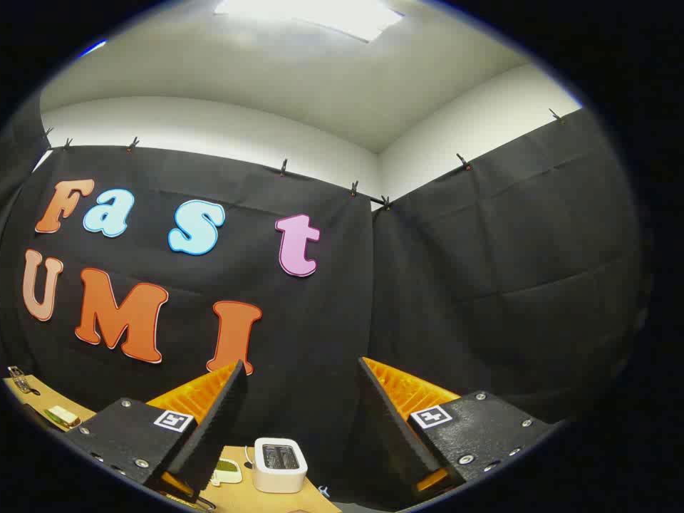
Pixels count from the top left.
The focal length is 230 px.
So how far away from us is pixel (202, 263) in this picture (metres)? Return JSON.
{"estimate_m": 0.576}

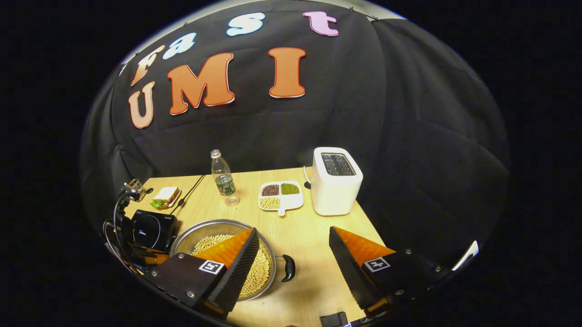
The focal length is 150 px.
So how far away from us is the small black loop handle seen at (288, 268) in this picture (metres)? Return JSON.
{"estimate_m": 0.255}

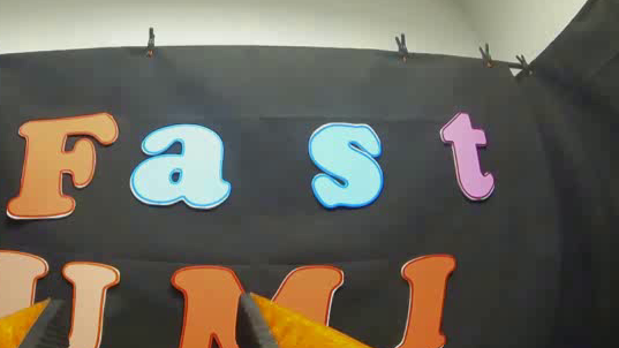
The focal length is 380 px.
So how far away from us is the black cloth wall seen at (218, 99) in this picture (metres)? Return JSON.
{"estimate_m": 0.473}

